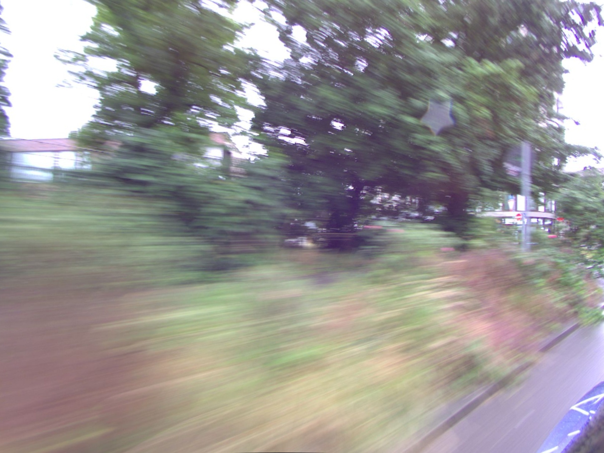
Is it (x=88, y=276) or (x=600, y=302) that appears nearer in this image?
(x=88, y=276)

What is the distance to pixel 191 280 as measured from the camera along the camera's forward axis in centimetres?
637

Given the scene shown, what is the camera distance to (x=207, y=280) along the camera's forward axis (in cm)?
667

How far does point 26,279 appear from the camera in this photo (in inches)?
206

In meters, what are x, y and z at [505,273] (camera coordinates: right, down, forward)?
(2.72, 0.60, 5.19)

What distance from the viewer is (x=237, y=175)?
23.0 ft

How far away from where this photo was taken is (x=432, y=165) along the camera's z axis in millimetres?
7597

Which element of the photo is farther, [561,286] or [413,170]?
[413,170]

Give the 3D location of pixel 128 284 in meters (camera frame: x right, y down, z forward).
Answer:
(-2.82, 0.90, 5.94)

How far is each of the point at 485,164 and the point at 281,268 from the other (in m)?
4.87

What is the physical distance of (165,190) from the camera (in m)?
6.47

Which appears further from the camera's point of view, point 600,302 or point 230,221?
point 600,302

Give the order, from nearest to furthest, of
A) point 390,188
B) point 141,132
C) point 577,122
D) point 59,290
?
point 59,290
point 141,132
point 577,122
point 390,188

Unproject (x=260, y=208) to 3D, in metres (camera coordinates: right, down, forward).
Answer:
(-0.82, -0.35, 7.37)

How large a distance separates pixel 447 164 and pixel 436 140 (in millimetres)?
534

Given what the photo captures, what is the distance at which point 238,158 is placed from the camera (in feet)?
23.5

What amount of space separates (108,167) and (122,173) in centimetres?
27

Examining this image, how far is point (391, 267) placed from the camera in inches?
223

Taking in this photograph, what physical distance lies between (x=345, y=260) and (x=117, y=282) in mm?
5156

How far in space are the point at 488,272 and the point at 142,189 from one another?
5.45 m

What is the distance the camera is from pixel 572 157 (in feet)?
35.1

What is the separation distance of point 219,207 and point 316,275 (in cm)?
222

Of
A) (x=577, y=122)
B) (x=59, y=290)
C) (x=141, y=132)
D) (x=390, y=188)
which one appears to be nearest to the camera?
(x=59, y=290)
